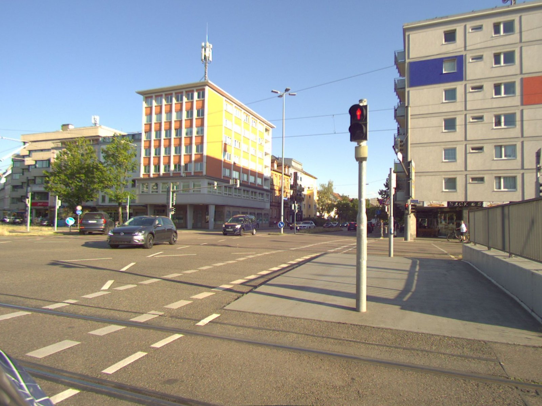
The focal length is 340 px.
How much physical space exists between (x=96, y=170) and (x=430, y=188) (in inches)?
2027

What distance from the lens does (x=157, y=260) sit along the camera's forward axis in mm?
11906

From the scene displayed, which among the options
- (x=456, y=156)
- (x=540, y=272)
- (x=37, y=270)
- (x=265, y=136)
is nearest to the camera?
(x=540, y=272)

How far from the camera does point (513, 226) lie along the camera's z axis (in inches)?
281

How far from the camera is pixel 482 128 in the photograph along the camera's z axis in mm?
30489

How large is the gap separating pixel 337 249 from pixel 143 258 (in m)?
9.90

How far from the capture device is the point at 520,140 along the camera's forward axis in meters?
29.2

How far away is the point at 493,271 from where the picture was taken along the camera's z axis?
7806mm

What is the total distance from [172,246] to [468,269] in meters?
13.5

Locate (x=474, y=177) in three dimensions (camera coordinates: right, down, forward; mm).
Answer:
(18720, -2260, 30546)

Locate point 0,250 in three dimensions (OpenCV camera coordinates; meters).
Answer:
(-11.48, 1.96, 14.78)

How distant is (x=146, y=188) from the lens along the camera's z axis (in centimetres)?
5787

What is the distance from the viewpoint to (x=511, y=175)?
2940 cm

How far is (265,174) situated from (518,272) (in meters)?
71.4

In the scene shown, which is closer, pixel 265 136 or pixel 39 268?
pixel 39 268

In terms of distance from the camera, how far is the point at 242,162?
6453 centimetres

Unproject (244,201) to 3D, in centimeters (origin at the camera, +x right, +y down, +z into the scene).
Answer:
(-497, -21, 6437)

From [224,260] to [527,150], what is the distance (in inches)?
1194

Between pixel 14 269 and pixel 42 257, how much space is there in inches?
105

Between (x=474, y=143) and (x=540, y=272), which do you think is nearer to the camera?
(x=540, y=272)

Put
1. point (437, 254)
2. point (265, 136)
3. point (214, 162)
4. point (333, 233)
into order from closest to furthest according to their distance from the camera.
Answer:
point (437, 254) < point (333, 233) < point (214, 162) < point (265, 136)

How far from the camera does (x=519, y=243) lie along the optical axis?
6.80 meters
